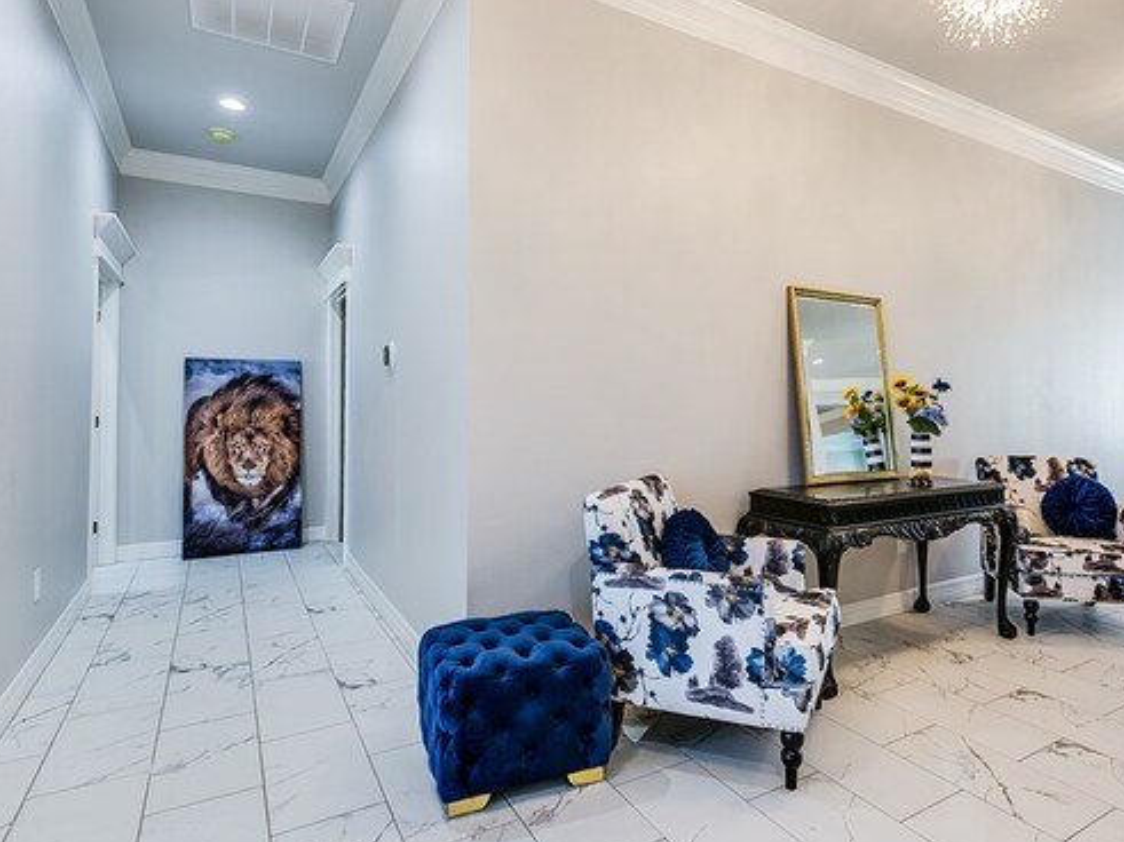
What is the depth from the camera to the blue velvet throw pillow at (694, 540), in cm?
269.8
